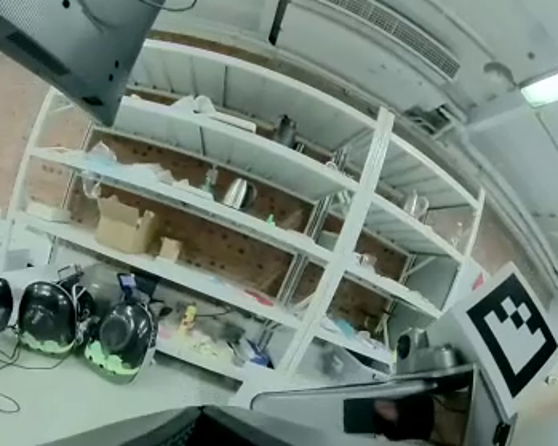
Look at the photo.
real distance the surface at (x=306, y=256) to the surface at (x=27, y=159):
6.8 feet
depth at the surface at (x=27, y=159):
3.3 feet
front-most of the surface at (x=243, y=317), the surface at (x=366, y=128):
The surface at (x=366, y=128)
